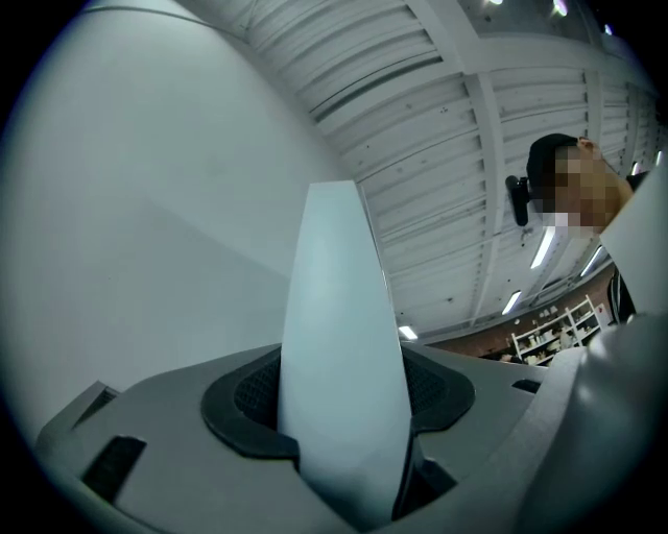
<question>Looking at this photo, what's the depth of the board located at [339, 343]?
Options: 0.074 m | 0.137 m</question>
<answer>0.074 m</answer>
<question>Looking at this photo, what's the depth of pixel [198, 187]?
Options: 0.184 m | 0.311 m</question>
<answer>0.184 m</answer>
<question>Looking at this photo, what's the depth of pixel [308, 158]?
Options: 0.270 m | 0.591 m | 0.123 m</question>
<answer>0.591 m</answer>
<question>Looking at this photo, what's the depth of pixel [328, 137]?
Options: 1.048 m | 0.623 m</question>
<answer>1.048 m</answer>
<question>Looking at this photo, what's the depth of pixel [442, 301]?
Options: 3.010 m | 1.561 m</question>
<answer>3.010 m</answer>
